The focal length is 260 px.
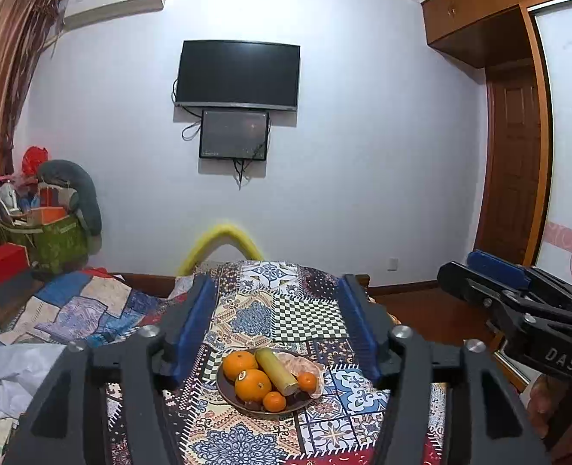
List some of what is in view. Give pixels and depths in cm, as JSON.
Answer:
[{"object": "dark television", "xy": [238, 75], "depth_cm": 133.4}, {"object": "patchwork bedspread", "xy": [298, 313], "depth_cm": 71.7}, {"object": "long yellow-green fruit", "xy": [276, 371], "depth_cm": 39.7}]

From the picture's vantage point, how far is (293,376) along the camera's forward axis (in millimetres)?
392

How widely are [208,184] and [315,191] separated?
68.0 centimetres

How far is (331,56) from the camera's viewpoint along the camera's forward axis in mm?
1441

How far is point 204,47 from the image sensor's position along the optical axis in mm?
1247

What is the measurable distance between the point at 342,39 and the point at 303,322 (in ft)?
5.718

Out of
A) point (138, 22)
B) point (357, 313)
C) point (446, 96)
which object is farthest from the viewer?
point (446, 96)

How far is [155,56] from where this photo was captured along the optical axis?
1.260 m

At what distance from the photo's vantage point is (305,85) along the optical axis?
4.846 feet

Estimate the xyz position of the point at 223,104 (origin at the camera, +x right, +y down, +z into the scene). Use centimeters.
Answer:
(-36.2, -73.7, 136.8)

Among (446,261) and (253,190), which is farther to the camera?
(446,261)

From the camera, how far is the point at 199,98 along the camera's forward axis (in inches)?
52.56

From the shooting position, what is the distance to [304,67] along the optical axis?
144.0 centimetres

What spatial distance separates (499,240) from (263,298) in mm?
2024

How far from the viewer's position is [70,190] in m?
1.225

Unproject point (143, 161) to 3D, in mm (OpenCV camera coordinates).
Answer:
(-893, -434, 1441)

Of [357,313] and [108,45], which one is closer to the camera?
[357,313]

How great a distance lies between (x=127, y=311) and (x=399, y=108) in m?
2.005
